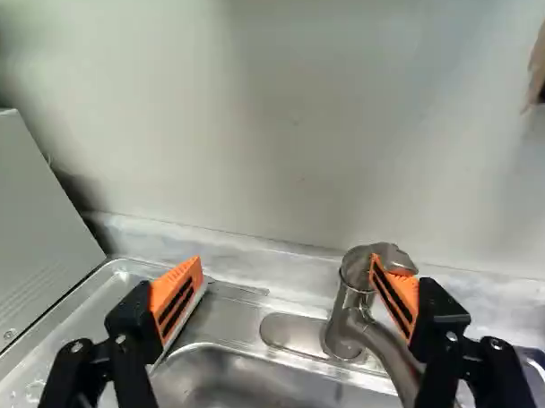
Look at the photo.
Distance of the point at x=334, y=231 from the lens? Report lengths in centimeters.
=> 35.0 centimeters
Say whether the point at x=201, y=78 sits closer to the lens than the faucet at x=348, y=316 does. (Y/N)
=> N
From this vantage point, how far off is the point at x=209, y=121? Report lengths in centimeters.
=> 31.2 centimeters
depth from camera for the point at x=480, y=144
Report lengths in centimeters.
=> 23.0 centimeters
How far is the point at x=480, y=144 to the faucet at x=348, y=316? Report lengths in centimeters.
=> 25.2 centimeters
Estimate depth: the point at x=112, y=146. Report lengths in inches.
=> 15.2 inches
